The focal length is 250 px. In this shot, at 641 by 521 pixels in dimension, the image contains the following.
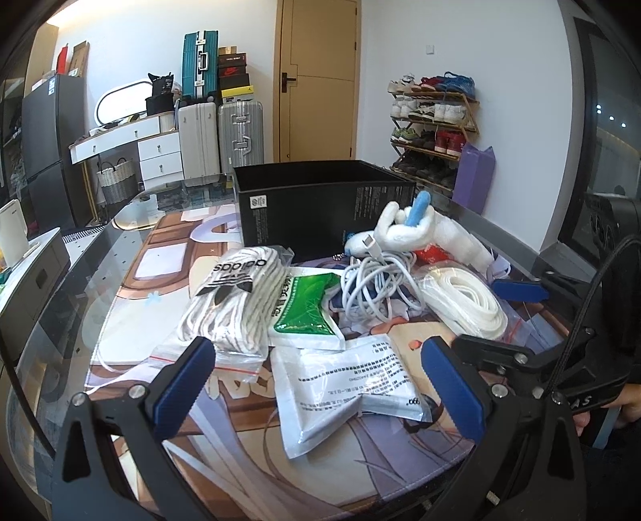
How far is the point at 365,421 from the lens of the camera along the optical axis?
110 millimetres

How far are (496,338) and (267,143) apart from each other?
8.143 ft

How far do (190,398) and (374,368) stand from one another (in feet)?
0.323

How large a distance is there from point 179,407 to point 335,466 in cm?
7.6

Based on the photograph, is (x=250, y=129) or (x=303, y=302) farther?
(x=250, y=129)

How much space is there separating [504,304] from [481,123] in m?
1.659

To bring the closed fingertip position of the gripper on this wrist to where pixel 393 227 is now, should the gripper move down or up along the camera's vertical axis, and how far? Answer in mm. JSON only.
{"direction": "up", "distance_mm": 65}

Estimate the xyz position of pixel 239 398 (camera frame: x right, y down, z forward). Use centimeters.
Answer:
(-4.4, 7.4, 11.8)

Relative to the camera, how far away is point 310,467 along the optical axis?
8.8 centimetres

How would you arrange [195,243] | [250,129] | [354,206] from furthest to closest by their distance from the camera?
[250,129]
[195,243]
[354,206]

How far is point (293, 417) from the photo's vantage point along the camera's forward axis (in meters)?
0.098

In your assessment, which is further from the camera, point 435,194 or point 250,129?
point 250,129

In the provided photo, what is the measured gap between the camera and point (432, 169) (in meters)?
1.541

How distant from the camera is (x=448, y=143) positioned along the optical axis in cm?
128.5

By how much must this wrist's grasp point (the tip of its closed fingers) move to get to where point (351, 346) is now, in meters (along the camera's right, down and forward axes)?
(0.020, 0.015, 0.016)

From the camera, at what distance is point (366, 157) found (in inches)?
97.40

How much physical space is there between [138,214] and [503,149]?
1790 millimetres

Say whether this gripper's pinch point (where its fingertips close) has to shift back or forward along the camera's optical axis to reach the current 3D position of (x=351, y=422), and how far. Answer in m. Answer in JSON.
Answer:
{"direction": "back", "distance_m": 0.021}

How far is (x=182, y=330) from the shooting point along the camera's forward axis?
134 mm

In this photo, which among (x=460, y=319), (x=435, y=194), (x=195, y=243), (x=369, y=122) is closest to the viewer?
(x=460, y=319)

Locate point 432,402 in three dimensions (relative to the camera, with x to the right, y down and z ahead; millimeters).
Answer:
(66, 79, 116)

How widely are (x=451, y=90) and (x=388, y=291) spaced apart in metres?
1.595

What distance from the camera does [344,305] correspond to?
0.149 metres

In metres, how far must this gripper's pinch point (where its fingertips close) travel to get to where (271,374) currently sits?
0.040

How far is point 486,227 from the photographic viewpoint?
1.181 feet

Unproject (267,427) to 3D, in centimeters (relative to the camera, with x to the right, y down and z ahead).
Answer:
(-2.7, 8.3, 10.5)
